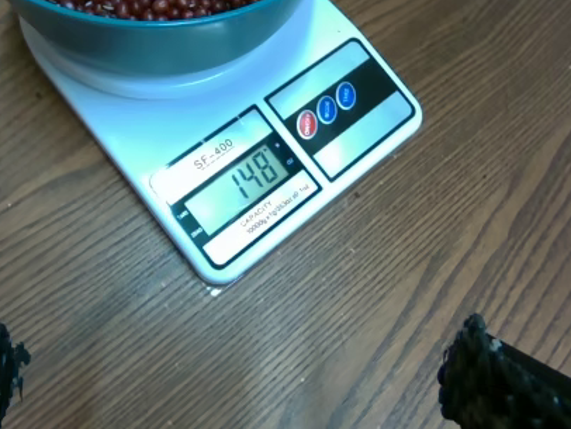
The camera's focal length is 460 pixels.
### Is the round blue MODE button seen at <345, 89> farther from or closer to the camera than the bowl seen at <135, 48>? State which.
A: closer
B: farther
B

### In image coordinates, must the round blue MODE button move up or down to reach the display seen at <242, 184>?
A: up
B: down
B

### To reach the bowl seen at <135, 48>, does the display need to go left or right, judging by the image?
A: right
B: left
B

